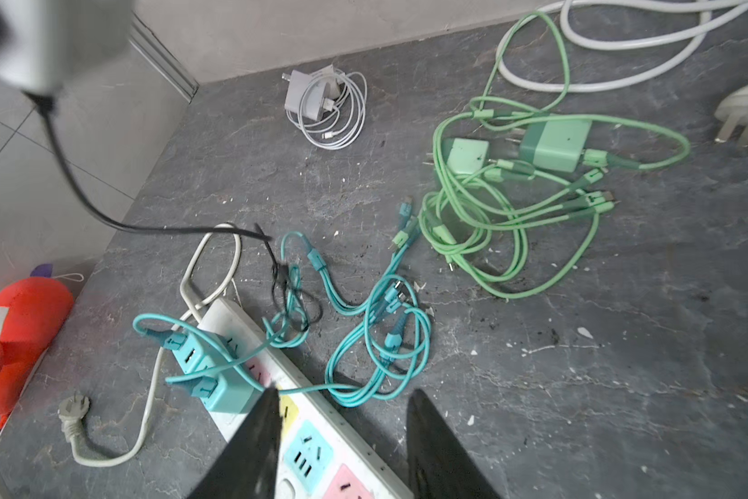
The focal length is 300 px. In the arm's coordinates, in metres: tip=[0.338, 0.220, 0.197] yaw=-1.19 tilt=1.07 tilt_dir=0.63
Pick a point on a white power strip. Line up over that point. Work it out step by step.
White power strip: at (330, 466)
Spot straight below the gripper: (437, 414)
Offset right in the picture ~ -0.078 m
Offset up in the picture ~ -0.030 m
Picture right, in the arm's axes = (cos(yaw), sin(yaw)) = (cos(-1.19), sin(-1.19)) = (0.372, -0.928)
Picture up, in the arm's axes = (-sin(yaw), cos(yaw)) = (0.928, 0.372)
Move = offset right * picture right + offset up * picture up = -0.078 * (0.372, -0.928) + (-0.030) * (0.928, 0.372) = (-0.057, 0.061) m
Target = tip + move = (0.338, 0.220) + (-0.057, 0.061) = (0.281, 0.281) m
Distance to move = sqrt((-0.057)**2 + 0.061**2) = 0.083 m
Lined up already (within 0.02 m)? 0.083 >= 0.02, so no
